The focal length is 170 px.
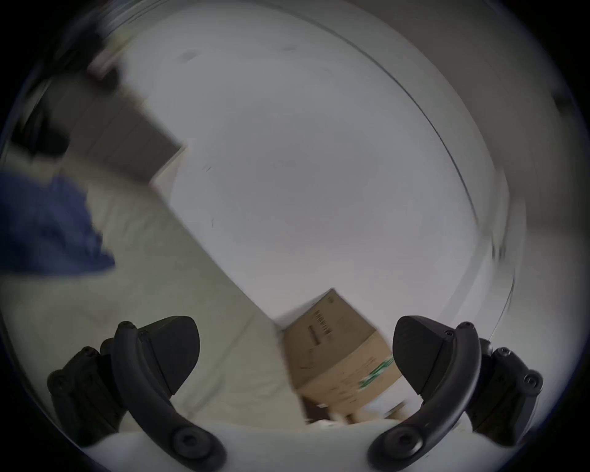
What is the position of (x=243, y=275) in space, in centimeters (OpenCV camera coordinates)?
(-34.9, 26.6, 112.8)

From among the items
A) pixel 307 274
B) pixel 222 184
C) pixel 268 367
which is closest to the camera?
pixel 268 367

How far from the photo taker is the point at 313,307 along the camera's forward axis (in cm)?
119.9

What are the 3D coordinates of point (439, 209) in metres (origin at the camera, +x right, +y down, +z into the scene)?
(1.458, -0.272, 1.357)

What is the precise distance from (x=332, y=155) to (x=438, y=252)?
1425 millimetres

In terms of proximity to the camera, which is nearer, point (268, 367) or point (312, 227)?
point (268, 367)

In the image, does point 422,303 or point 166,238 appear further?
point 422,303

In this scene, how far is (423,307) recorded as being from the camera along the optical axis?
136.6 centimetres

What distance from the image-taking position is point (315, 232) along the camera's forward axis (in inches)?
47.04

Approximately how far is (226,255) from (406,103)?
7.630ft

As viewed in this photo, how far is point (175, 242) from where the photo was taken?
72.9cm

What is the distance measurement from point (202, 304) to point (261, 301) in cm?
60.0

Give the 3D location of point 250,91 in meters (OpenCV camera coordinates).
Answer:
(-0.357, -1.160, 1.053)

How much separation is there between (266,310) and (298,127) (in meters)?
1.354

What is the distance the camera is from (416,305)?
53.05 inches

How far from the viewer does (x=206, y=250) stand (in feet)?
3.449

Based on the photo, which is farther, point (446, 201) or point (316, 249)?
point (446, 201)

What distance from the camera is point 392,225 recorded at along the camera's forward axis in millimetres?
1280

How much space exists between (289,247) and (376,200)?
77.0 cm

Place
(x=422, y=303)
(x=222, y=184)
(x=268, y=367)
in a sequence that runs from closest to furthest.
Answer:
(x=268, y=367)
(x=222, y=184)
(x=422, y=303)

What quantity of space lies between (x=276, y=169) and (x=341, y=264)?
0.812 m

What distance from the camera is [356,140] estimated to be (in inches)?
47.52

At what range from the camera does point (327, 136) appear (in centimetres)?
117.1
